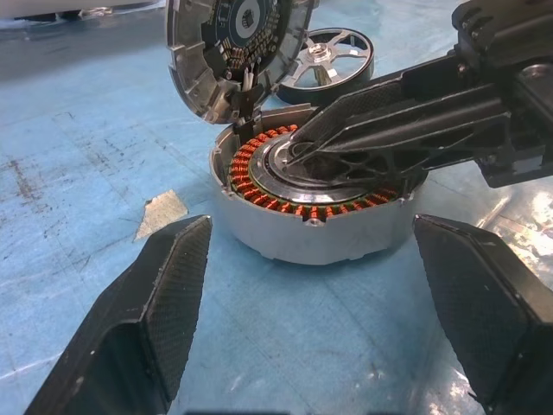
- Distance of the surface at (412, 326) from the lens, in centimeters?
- Roughly 12.0 centimeters.
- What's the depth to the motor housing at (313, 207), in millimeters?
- Roughly 126 millimeters.
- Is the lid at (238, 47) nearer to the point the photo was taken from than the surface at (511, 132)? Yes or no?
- No.
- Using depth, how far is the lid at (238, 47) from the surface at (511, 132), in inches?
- Roughly 4.3 inches.
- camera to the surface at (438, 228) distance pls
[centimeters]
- Roughly 8.9 centimeters.
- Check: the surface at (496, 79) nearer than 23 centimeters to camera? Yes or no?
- Yes.
